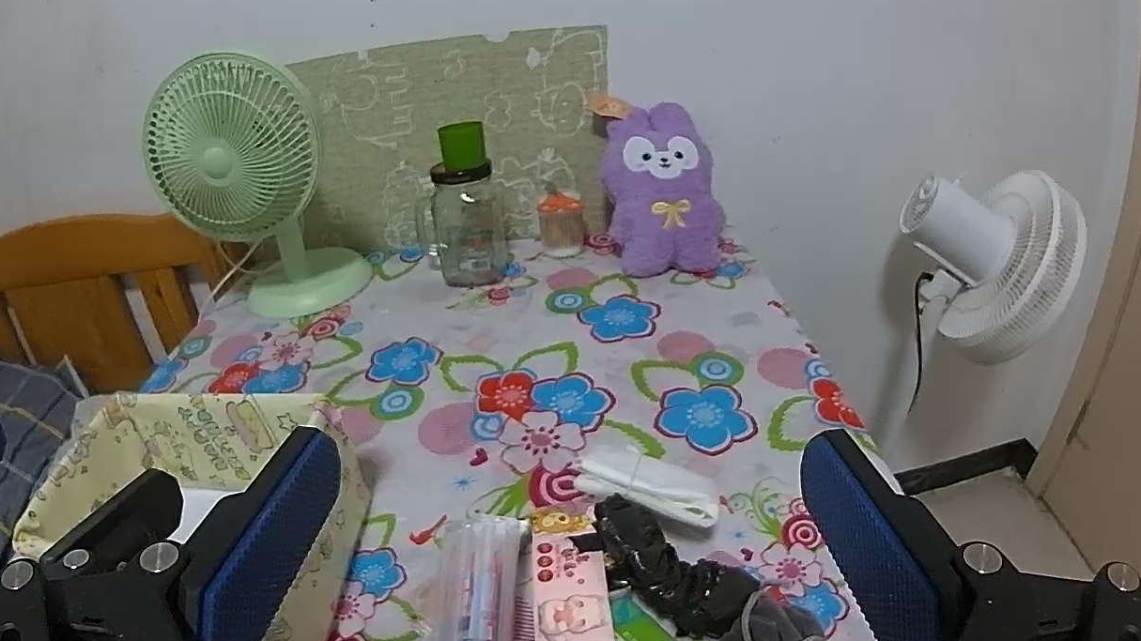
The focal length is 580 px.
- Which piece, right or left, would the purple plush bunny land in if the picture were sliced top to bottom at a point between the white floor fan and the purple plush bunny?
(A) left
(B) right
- A
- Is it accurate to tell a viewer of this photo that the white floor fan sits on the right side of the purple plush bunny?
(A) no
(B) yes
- B
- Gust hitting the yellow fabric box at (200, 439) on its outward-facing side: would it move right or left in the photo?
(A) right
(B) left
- A
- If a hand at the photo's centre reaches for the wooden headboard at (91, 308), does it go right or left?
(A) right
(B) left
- B
